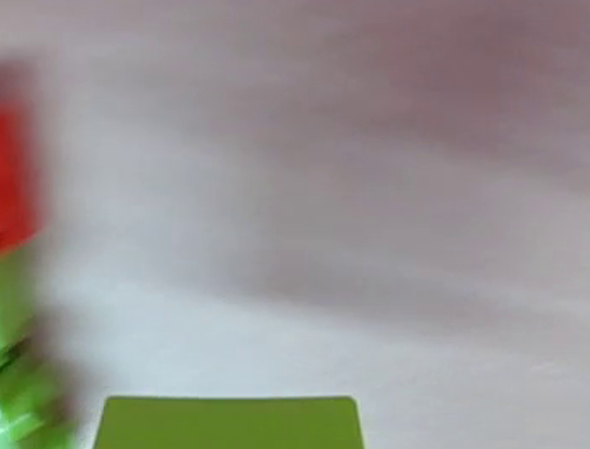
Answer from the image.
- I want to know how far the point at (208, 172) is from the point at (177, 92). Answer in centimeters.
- I'd say 2.0 cm.
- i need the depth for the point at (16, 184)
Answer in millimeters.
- Roughly 156 mm.
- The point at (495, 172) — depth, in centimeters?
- The depth is 16.6 cm.
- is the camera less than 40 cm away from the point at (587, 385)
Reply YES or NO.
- YES
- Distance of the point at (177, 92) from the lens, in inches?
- Close to 6.3 in.
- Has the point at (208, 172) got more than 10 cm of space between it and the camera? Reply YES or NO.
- YES
